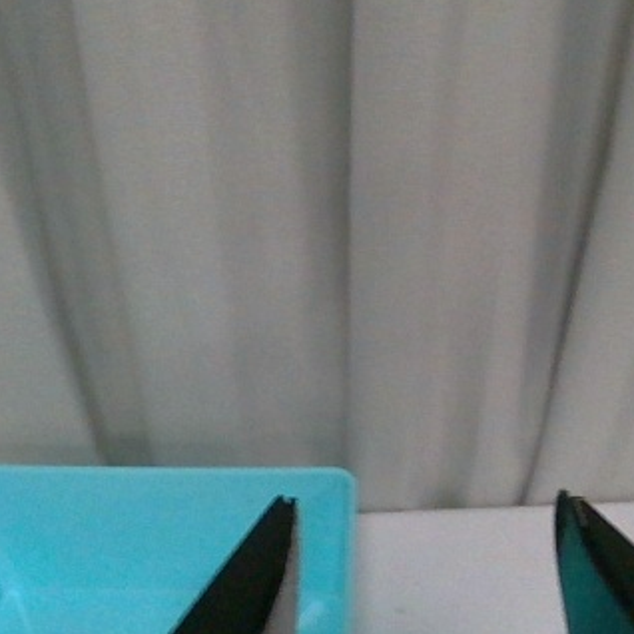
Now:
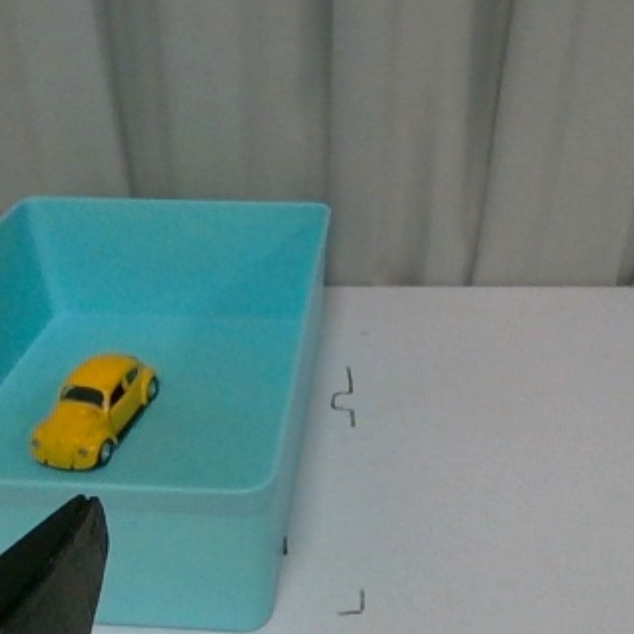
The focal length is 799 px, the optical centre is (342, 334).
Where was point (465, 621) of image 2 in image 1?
out of view
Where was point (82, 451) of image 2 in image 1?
out of view
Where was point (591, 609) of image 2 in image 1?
out of view
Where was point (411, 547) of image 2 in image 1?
out of view
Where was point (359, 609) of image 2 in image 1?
out of view
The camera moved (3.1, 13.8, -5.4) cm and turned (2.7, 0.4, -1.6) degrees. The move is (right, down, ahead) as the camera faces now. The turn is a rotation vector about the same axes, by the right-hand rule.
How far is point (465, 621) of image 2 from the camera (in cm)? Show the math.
Same point in image 1: out of view, so can't triangulate
Depth ~ 40.0 cm
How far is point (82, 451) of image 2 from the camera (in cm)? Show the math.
Same point in image 1: out of view, so can't triangulate
Depth ~ 46.3 cm
